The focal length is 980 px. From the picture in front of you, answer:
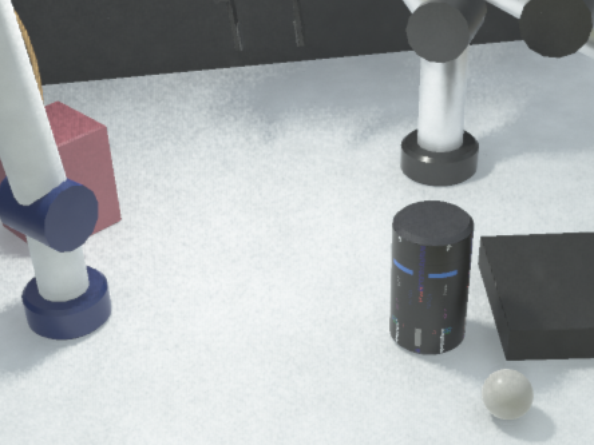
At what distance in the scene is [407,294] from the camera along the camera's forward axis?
830 mm

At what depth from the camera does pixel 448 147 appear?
3.565 feet

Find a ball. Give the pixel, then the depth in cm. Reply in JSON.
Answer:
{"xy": [507, 394], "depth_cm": 77.0}

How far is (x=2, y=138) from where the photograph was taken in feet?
2.58

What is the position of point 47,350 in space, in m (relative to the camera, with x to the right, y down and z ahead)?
(-0.228, 0.117, 0.881)

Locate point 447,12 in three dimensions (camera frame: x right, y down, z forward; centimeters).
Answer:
(14.6, -20.5, 99.1)

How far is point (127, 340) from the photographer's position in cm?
89.0

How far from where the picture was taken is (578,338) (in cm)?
83.9

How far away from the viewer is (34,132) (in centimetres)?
78.9

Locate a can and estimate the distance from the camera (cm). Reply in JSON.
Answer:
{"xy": [430, 275], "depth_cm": 81.0}

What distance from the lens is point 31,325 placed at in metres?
0.90

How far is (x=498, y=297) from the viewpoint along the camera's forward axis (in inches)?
34.50
